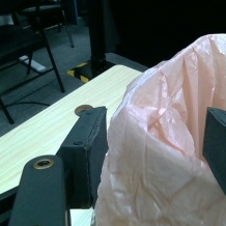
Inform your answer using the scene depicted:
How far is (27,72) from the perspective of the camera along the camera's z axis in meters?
1.899

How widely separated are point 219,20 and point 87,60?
1.247 m

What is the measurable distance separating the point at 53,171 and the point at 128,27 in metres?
1.635

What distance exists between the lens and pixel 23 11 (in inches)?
74.06

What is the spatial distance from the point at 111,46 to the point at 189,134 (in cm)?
168.7

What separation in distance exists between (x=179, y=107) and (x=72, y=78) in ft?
5.705

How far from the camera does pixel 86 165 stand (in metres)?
0.074

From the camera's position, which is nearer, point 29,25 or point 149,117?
point 149,117

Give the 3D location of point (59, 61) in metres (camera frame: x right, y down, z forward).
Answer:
(-0.470, -0.458, 2.064)

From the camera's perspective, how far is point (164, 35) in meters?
1.399

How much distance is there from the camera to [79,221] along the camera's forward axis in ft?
1.227

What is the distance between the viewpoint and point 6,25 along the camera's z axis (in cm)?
160.8

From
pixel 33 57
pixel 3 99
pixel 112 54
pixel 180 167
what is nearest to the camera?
pixel 180 167

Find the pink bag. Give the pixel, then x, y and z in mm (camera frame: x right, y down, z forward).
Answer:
(207,83), at (87, -27, 198)

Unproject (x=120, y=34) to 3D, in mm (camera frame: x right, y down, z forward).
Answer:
(61, -583, 1676)

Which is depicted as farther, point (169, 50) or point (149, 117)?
point (169, 50)

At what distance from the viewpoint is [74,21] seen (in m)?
2.462

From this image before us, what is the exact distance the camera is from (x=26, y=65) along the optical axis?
1.996 metres
